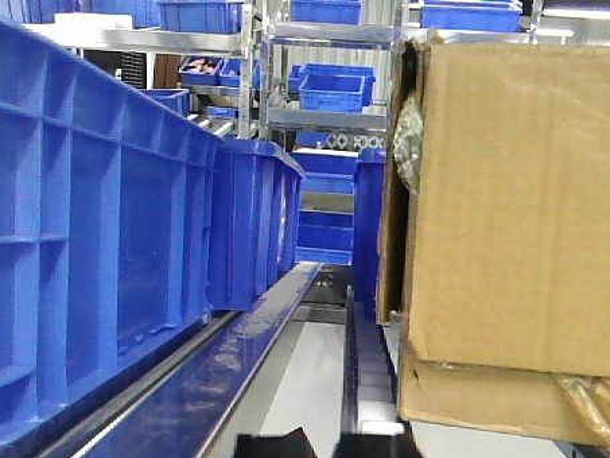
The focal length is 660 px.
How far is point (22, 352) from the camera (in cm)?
27.3
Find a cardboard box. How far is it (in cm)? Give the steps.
Pixel: (564, 229)
Edge pixels: (574, 440), (578, 46)
Size in pixels = √((578 − 574)² + (440 − 46)²) = 394 px
Real size ≈ 19.0 cm
Depth = focal length × real size / size in pixels = 660 × 19.0 / 394 = 31.8 cm
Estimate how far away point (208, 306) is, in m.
0.63
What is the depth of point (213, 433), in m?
0.34
